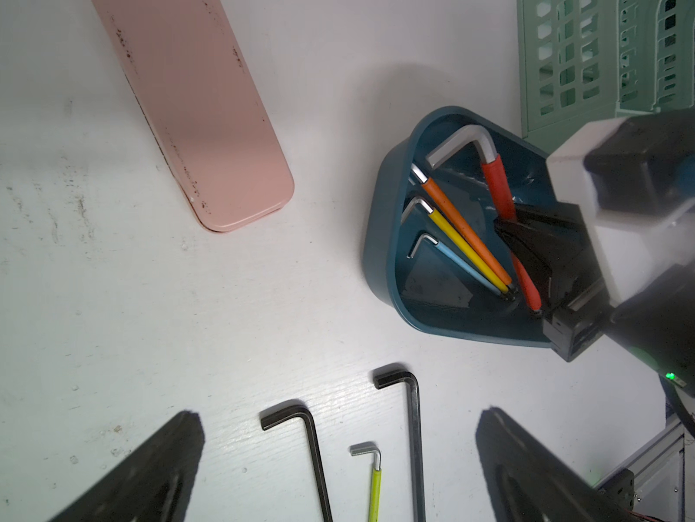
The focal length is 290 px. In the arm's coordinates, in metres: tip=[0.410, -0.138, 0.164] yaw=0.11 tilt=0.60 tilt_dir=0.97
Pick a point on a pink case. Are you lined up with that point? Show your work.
Pink case: pixel (174, 42)
Where the gripper would land if lowered straight down: (264, 318)
Error right in the picture ~ -0.057 m
Error up in the picture ~ 0.171 m
Picture right, in the arm's axes = (cos(yaw), sin(yaw)) = (cos(0.11), sin(0.11)) = (0.994, 0.110)
Picture up, in the arm's axes = (-sin(yaw), cos(yaw)) = (-0.110, 0.994)
Move = error right * picture right + error up * picture up = -0.057 * (0.994, 0.110) + 0.171 * (-0.110, 0.994) = (-0.075, 0.164) m
New position = tip + move = (0.410, -0.138) + (-0.075, 0.164) = (0.335, 0.026) m
Length of the move = sqrt((-0.075)**2 + 0.164**2) = 0.180 m
Lined up (within 0.02 m)? 0.180 >= 0.02, so no
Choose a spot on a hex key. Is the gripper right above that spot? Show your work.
Hex key: pixel (296, 410)
Where the gripper would land if lowered straight down: (264, 318)
Error right in the picture ~ 0.025 m
Error up in the picture ~ -0.074 m
Picture right, in the arm's axes = (cos(yaw), sin(yaw)) = (cos(0.11), sin(0.11)) = (0.994, 0.110)
Picture up, in the arm's axes = (-sin(yaw), cos(yaw)) = (-0.110, 0.994)
Move = error right * picture right + error up * picture up = 0.025 * (0.994, 0.110) + (-0.074) * (-0.110, 0.994) = (0.033, -0.071) m
New position = tip + move = (0.410, -0.138) + (0.033, -0.071) = (0.443, -0.209) m
Length of the move = sqrt(0.033**2 + (-0.071)**2) = 0.078 m
Lined up (within 0.02 m)? 0.078 >= 0.02, so no
